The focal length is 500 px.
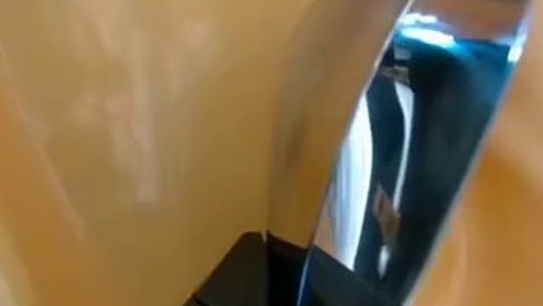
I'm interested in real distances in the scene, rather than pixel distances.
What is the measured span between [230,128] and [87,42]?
0.043m

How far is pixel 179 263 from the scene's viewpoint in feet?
0.431

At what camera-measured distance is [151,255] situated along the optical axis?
0.129 m

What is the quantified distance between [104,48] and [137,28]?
1.0 cm

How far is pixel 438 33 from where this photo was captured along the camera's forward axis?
0.129m

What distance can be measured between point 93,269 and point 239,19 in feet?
0.256

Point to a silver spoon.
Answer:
[404, 97]

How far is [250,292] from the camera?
0.075 m

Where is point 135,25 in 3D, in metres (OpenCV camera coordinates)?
(-0.035, -0.033, 0.128)

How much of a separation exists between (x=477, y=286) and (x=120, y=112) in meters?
0.134

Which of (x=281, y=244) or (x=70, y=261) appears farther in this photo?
(x=70, y=261)

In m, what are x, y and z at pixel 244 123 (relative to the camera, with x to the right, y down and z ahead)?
(-0.008, -0.008, 0.142)

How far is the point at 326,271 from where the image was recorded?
0.279 ft

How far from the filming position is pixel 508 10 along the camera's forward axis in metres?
0.131

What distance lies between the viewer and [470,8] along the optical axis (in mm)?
129

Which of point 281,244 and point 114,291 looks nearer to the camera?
point 281,244

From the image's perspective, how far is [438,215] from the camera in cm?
14.0

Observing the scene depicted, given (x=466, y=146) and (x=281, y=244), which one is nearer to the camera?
(x=281, y=244)
